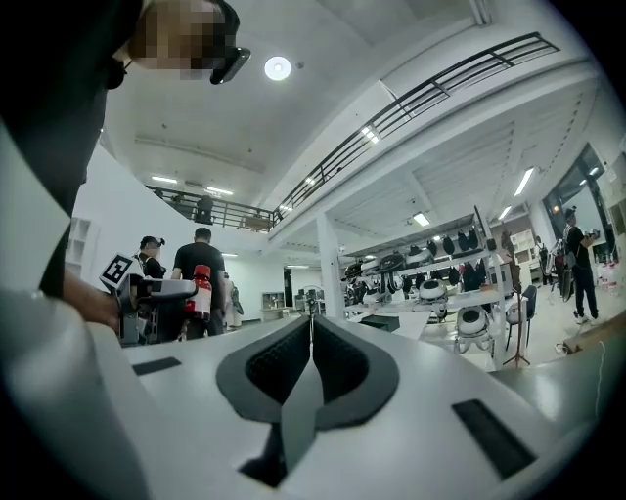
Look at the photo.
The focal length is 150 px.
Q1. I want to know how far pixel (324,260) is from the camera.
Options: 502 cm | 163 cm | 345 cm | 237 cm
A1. 237 cm

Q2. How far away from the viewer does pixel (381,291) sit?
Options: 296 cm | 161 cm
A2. 161 cm

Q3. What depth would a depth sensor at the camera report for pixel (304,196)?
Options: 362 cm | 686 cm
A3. 362 cm

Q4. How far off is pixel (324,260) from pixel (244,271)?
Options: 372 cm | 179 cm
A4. 372 cm

